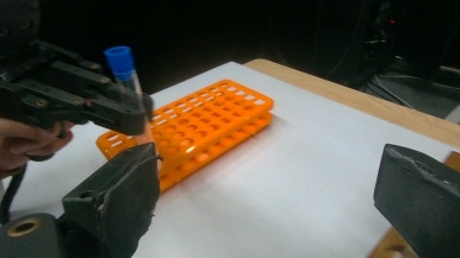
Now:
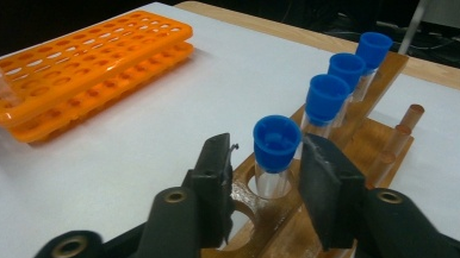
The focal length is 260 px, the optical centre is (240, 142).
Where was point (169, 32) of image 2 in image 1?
[254, 105]
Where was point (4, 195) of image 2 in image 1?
hidden
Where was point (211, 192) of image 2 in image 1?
on the gripper
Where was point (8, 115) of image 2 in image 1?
hidden
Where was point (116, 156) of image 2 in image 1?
[211, 219]
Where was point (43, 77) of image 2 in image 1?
[157, 145]
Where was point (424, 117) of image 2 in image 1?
out of view
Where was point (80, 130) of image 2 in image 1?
[179, 189]
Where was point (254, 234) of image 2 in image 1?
out of view
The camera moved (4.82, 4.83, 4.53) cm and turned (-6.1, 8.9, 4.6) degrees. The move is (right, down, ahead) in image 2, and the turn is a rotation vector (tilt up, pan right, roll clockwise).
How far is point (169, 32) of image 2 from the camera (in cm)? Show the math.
Same point in image 1: (254, 105)
Lens distortion: small
With the camera's turn undone = (254, 105) rotated by (6.1, -8.9, -4.6) degrees = (209, 77)
Parallax in y = 77 − 32 = 45 px
Pixels from centre = 77 − 142 = -65 px
Depth = (focal length × move down − pixels from centre × move ahead) ÷ parallax = (260 × 4.83 − (-65) × 4.53) ÷ 45 = (1255.8 − (-294.45)) ÷ 45 = 1550.25 ÷ 45 = 34.5 cm
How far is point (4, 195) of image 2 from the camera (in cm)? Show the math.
Same point in image 1: hidden, so can't triangulate
Depth ≈ 22.6 cm
